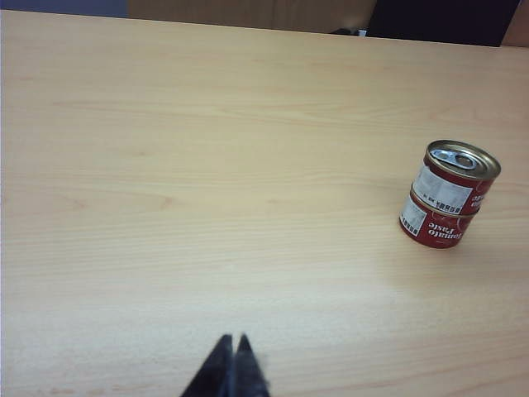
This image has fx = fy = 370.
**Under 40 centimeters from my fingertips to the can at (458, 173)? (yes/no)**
Yes.

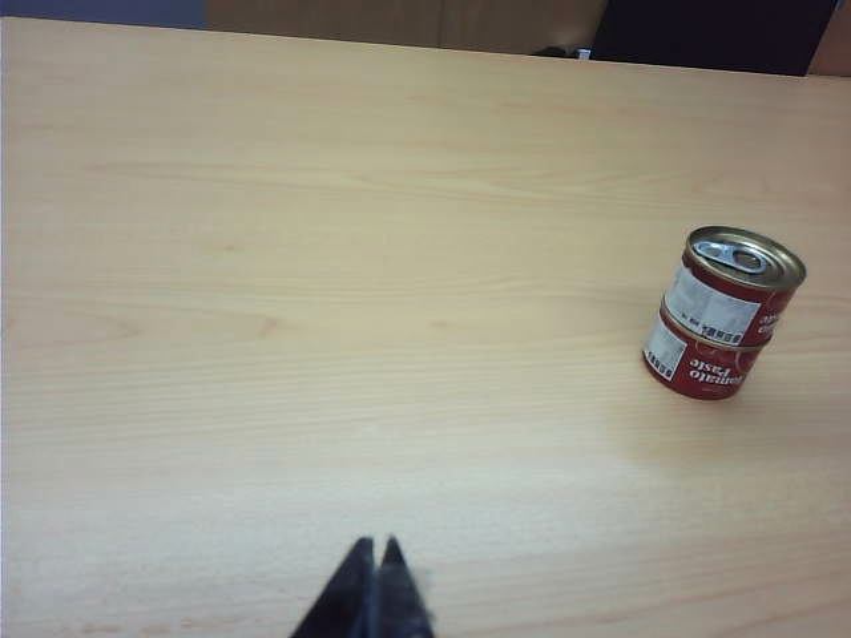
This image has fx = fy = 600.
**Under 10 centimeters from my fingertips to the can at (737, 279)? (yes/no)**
No.

